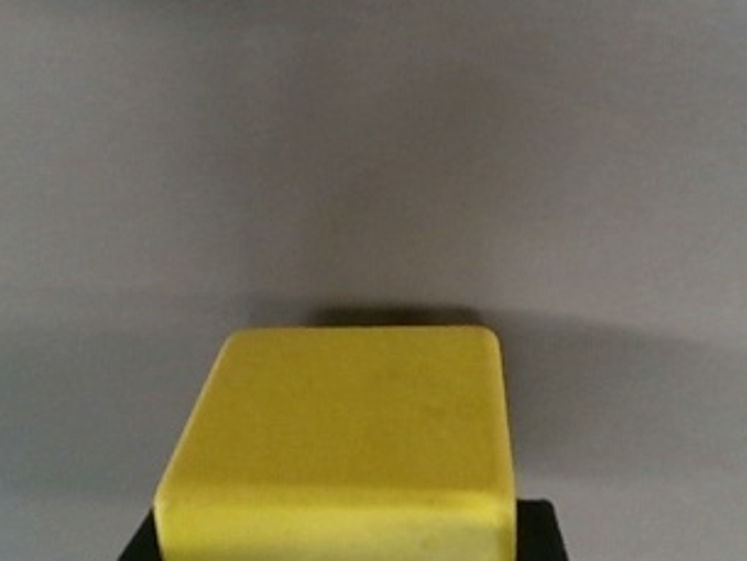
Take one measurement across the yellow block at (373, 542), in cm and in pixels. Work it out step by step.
Real span ≈ 4.7 cm
Edge pixels: (162, 542), (513, 542)
Span in the image = 513 - 162 = 351 px
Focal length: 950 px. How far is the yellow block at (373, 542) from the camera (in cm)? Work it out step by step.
Depth = focal length * real span / span in the image = 950 * 4.7 / 351 = 12.7 cm
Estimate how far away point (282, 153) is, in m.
0.17
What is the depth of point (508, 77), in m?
0.16
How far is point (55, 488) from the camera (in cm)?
20.5
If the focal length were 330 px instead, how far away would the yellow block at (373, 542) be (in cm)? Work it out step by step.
Depth = focal length * real span / span in the image = 330 * 4.7 / 351 = 4.4 cm
